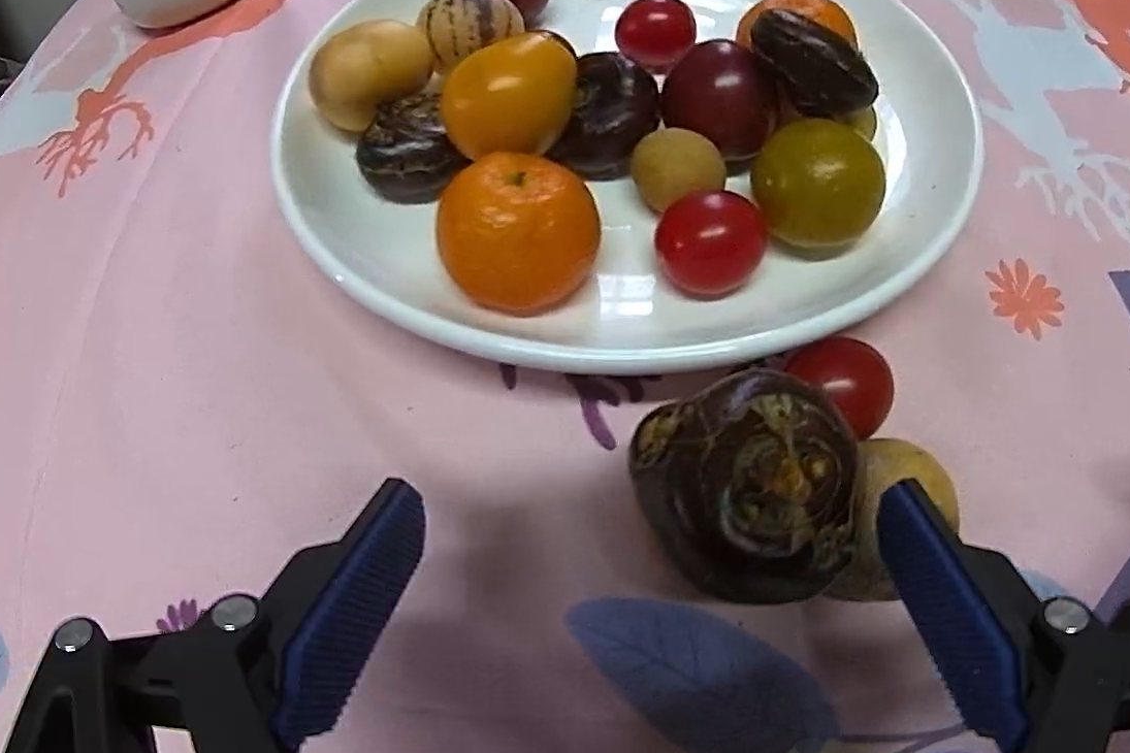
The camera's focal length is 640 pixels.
the orange fruit at pixel (519,225) width across - 4.4 cm
closer one (the dark brown fruit at pixel (748,472), the white plate) - The dark brown fruit
camera range to the orange fruit at pixel (519,225) - 15.6 cm
